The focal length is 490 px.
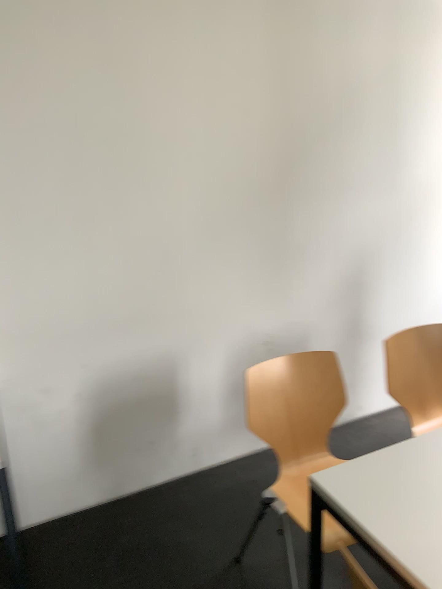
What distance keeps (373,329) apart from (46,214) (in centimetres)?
191

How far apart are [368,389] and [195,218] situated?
1.48 m

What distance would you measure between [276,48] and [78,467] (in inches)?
83.5

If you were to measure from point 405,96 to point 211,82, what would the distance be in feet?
3.74

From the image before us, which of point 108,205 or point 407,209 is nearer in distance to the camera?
point 108,205

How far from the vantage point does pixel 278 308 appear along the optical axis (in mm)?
2562

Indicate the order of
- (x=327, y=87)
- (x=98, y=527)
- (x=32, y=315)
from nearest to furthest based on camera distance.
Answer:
(x=32, y=315) < (x=98, y=527) < (x=327, y=87)

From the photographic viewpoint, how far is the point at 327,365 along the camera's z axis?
197cm

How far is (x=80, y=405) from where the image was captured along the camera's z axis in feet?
7.19

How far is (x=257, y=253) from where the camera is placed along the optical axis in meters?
2.43

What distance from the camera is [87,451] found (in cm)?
226

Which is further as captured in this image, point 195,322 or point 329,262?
point 329,262

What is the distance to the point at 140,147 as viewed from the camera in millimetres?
2053

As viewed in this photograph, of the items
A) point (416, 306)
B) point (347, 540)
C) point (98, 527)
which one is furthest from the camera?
point (416, 306)

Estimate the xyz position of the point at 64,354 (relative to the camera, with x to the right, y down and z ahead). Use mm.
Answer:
(-669, 285, 2107)

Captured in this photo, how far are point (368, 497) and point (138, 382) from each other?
129cm

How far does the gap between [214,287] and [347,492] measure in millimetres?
1263

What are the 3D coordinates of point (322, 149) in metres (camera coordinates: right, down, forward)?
(0.51, -0.70, 2.46)

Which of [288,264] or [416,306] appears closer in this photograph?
[288,264]

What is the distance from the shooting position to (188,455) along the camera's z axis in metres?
2.52

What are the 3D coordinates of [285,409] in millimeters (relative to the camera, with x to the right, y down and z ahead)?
(254, 471, 1899)

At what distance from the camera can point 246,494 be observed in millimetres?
2387

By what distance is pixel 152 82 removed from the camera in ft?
6.61
